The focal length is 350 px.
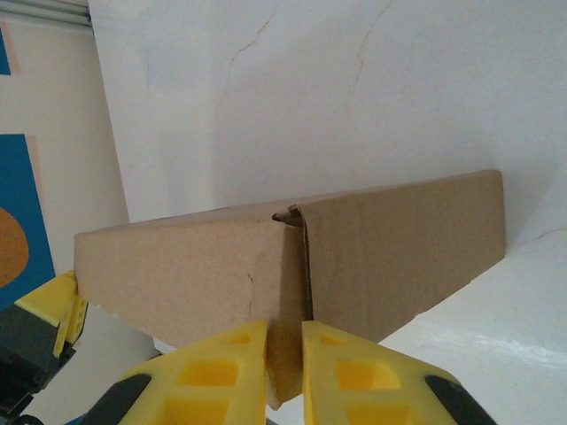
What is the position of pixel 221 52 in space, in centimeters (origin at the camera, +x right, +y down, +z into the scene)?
(-6.4, -16.8, 36.4)

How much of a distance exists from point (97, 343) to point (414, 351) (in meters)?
0.65

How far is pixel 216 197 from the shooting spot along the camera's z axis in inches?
16.43

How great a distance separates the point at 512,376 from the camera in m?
0.21

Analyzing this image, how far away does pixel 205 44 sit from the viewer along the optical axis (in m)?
0.38

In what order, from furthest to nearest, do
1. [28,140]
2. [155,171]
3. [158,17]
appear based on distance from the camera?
[28,140]
[155,171]
[158,17]

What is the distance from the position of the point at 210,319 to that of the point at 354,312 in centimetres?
5.0

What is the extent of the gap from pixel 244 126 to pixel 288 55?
0.09 m

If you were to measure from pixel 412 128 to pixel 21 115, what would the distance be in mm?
704

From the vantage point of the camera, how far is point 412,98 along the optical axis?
223mm

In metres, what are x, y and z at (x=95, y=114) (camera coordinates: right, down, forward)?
(-0.386, -0.203, 0.715)

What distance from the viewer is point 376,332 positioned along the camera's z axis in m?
0.12

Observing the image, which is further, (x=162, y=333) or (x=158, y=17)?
(x=158, y=17)

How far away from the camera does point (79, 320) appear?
31.2 centimetres

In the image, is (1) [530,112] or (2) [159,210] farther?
(2) [159,210]

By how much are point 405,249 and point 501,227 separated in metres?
0.10

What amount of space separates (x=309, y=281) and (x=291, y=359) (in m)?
0.02

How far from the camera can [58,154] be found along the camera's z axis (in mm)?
666

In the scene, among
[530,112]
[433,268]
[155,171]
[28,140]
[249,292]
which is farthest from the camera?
[28,140]

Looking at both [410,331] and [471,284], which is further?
[410,331]

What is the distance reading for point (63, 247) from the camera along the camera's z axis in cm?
65.5

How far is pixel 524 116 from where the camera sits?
0.18 meters

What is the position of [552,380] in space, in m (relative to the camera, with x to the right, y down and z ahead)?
(0.150, 0.093, 0.191)
